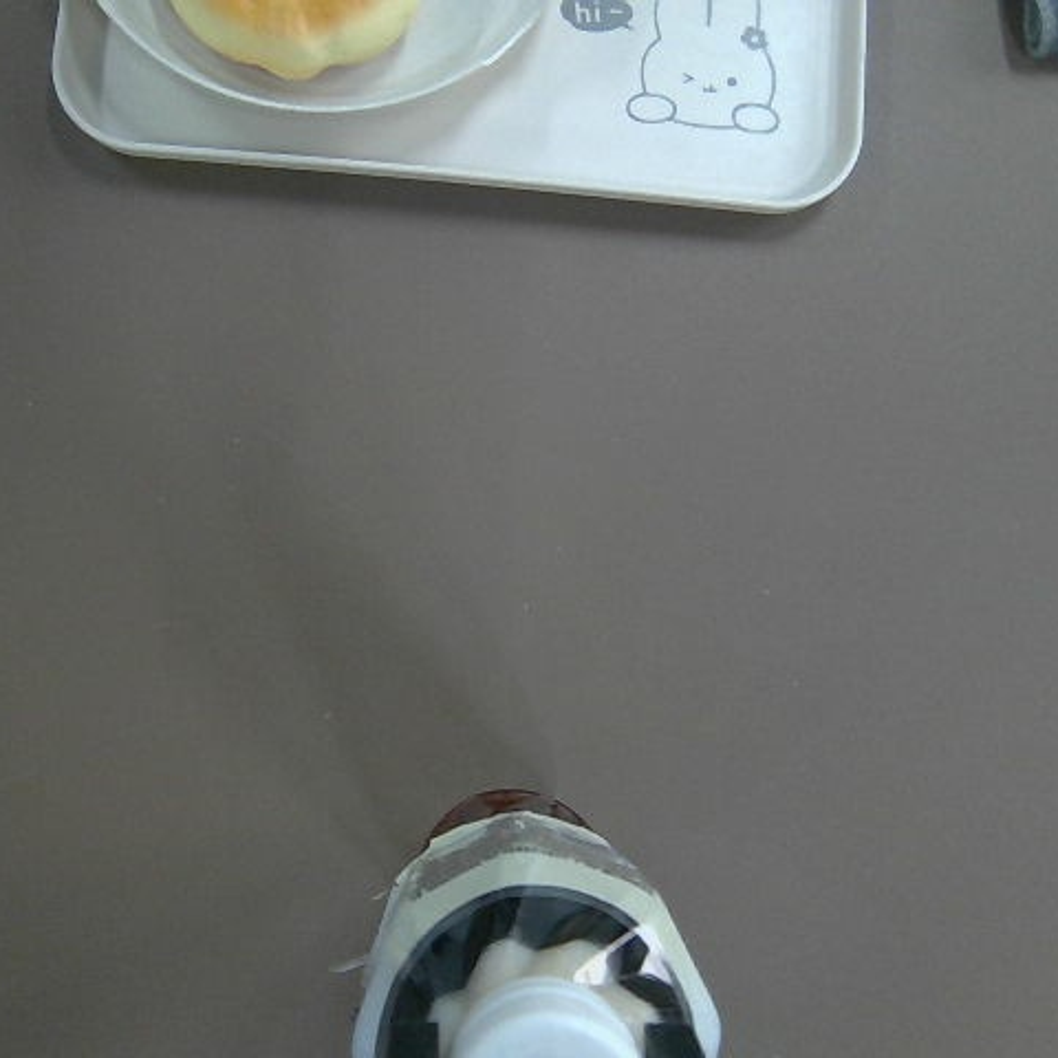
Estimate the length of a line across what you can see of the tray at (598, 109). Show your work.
True size: about 30.5 cm
Edges: (62, 105), (862, 105)
Apparent size = 862 - 62 = 800 px
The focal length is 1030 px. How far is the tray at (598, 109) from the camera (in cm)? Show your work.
Depth = focal length * true size / apparent size = 1030 * 30.5 / 800 = 39.3 cm
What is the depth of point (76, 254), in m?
0.385
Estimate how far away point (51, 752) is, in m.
0.364
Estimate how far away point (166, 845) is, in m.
0.362
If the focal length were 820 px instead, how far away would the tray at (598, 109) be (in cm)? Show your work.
Depth = focal length * true size / apparent size = 820 * 30.5 / 800 = 31.3 cm
